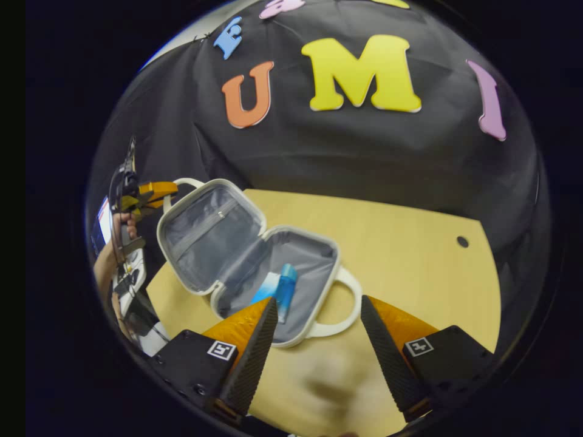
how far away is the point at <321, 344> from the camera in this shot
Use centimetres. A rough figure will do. roughly 30 cm
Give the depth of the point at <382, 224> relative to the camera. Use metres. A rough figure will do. roughly 0.55 m
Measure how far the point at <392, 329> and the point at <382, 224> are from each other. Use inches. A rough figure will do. roughly 20 in
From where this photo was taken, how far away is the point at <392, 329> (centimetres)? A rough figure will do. roughly 8 cm
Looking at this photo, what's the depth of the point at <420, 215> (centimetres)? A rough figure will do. roughly 55 cm
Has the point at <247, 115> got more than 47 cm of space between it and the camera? yes
